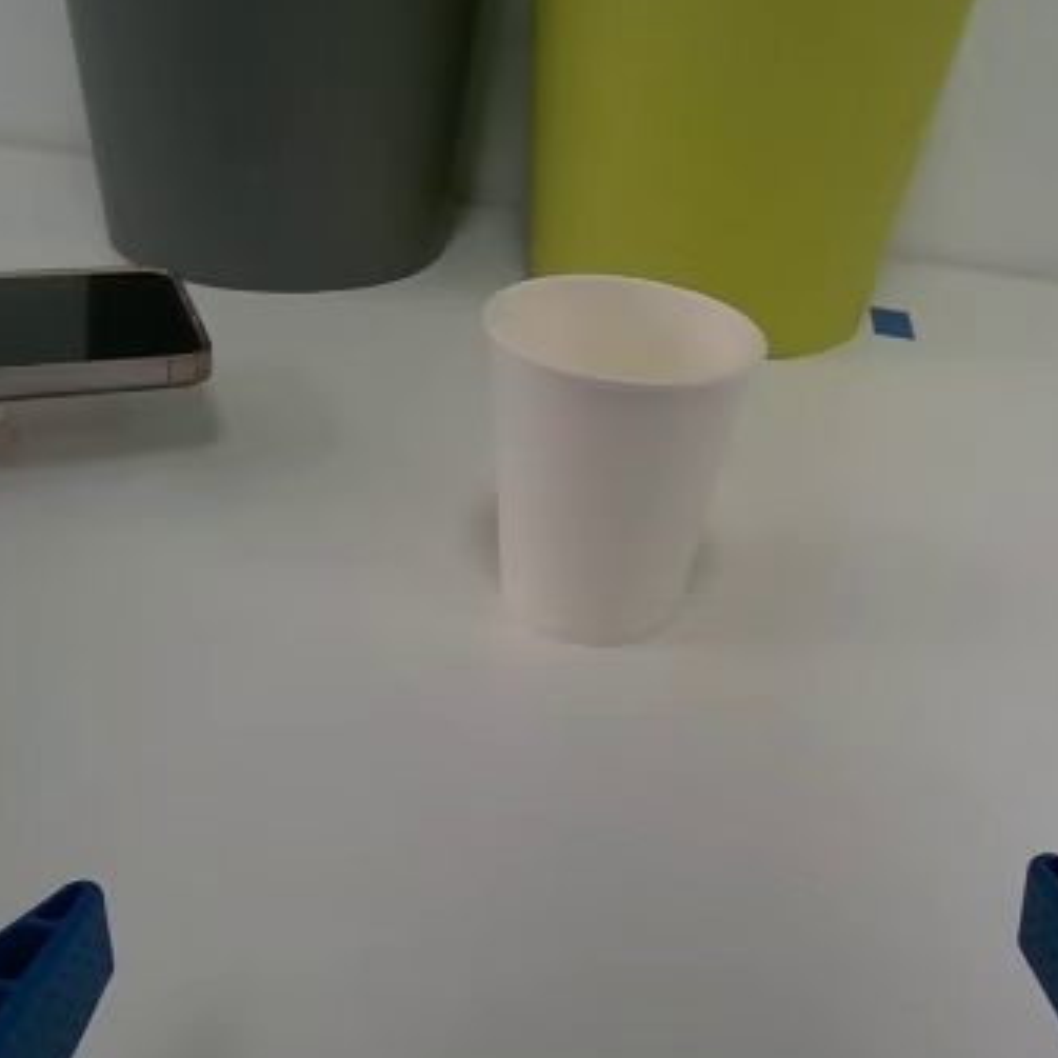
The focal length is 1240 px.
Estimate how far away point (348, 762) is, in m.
0.29
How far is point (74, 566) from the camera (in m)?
0.34
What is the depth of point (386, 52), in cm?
49.5
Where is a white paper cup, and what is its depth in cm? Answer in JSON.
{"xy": [611, 427], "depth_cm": 29.0}
